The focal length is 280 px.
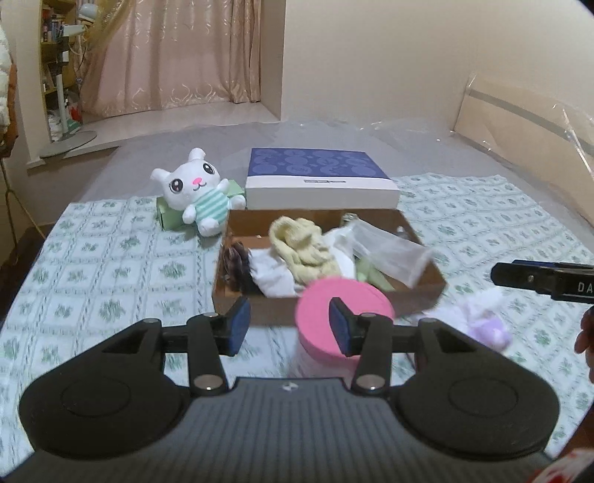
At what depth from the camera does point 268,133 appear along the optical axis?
1.10 meters

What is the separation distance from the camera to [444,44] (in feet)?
4.00

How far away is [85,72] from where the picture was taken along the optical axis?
1349 millimetres

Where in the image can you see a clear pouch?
(390, 253)

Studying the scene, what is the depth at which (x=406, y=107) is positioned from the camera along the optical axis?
1.45 m

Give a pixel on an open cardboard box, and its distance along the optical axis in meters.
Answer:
(260, 310), 0.354 meters

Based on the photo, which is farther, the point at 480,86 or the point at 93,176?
the point at 480,86

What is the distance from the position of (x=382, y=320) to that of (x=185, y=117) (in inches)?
66.02

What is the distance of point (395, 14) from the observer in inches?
42.71

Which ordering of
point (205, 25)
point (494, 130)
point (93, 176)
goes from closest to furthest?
point (93, 176) → point (494, 130) → point (205, 25)

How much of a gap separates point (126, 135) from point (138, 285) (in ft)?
3.80

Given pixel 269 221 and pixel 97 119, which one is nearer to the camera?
pixel 269 221

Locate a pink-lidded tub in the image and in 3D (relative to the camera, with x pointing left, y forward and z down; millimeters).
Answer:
(314, 315), at (-23, 241, 72)

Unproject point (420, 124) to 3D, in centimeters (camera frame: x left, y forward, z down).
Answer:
(-81.0, 148.2, -68.4)

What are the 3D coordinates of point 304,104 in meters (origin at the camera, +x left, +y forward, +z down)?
(-0.078, 1.318, -0.673)

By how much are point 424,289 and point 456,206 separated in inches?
17.96

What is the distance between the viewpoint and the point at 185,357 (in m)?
0.32

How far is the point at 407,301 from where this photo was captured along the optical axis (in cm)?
36.3

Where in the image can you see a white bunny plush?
[197, 191]

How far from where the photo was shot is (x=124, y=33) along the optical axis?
4.324 feet

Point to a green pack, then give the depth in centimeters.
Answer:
(171, 216), 53.3 centimeters

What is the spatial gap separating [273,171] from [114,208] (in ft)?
1.36

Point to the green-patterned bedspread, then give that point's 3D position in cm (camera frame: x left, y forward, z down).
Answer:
[111, 268], at (32.9, 43.5, 6.1)
